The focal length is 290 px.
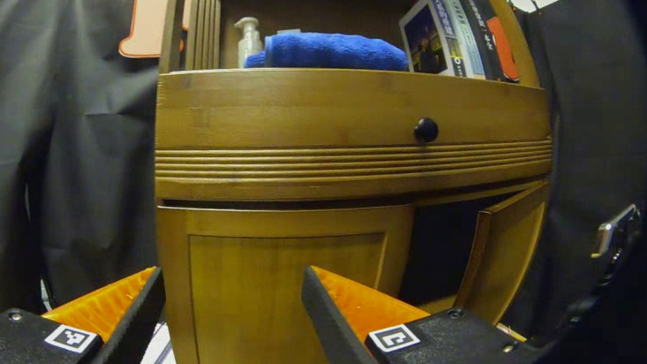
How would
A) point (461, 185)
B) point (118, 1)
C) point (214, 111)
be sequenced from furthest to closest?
point (118, 1)
point (461, 185)
point (214, 111)

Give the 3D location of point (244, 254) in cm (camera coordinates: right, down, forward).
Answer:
(-7.4, 8.4, 26.6)

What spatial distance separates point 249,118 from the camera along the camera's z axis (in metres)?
0.244

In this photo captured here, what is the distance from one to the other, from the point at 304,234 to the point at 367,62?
8.58 inches

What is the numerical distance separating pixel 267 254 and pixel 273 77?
195mm

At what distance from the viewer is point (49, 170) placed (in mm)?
399

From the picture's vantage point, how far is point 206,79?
23.2 centimetres

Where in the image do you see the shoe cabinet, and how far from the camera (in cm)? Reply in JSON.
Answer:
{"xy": [350, 110], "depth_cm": 26.0}

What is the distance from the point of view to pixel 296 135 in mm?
253

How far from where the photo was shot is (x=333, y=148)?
10.29 inches

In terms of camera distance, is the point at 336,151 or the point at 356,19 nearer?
the point at 336,151

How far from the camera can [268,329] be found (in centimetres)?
29.0

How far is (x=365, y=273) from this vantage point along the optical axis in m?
0.298

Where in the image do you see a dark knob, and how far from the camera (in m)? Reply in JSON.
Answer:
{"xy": [426, 130], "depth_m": 0.267}

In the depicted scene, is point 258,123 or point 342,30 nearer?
point 258,123

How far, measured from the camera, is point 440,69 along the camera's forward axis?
0.465 meters

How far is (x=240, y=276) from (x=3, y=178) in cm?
49.3

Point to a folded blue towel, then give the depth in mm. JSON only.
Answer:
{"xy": [334, 52], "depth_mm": 280}

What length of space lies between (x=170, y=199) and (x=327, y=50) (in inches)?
9.49

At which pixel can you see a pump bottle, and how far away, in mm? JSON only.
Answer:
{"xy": [248, 40], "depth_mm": 442}

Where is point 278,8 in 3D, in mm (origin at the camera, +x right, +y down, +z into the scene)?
(-82, -483, 572)
